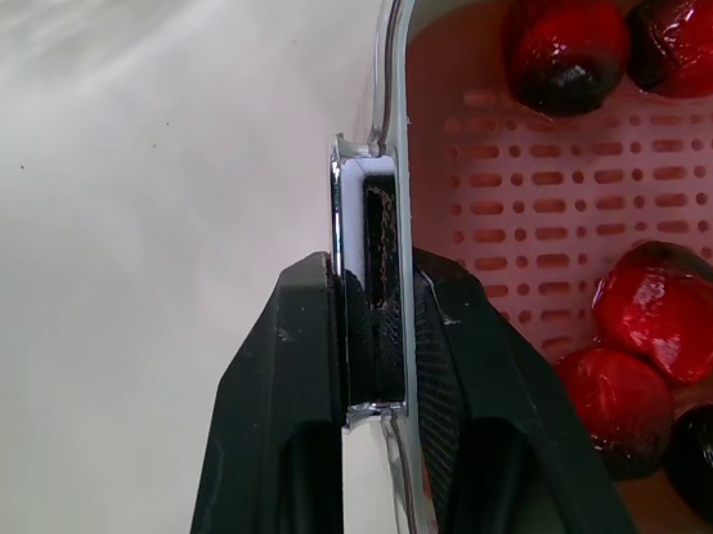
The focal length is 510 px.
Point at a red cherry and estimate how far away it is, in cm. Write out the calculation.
Pixel: (565, 37)
Edge pixels: (502, 49), (628, 49)
Apparent size = 628 - 502 = 126 px
True size ~ 2.8 cm
Depth = focal length * true size / apparent size = 510 * 2.8 / 126 = 11.3 cm
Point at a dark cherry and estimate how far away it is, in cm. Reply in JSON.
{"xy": [699, 453], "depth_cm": 11.2}
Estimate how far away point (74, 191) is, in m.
0.144
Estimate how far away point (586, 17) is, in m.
0.110
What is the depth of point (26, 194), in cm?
14.3
